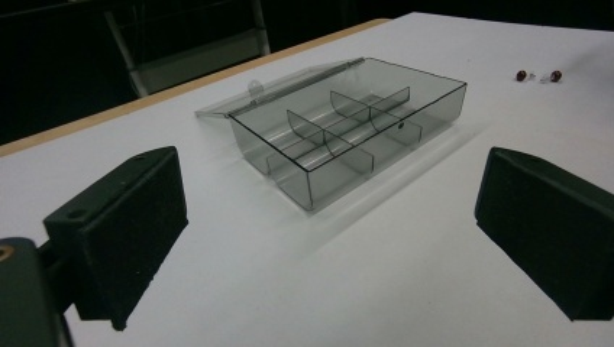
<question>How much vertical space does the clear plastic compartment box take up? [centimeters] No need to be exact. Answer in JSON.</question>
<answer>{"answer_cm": 5}</answer>
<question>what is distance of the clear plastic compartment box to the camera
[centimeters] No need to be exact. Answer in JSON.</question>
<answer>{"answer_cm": 30}</answer>
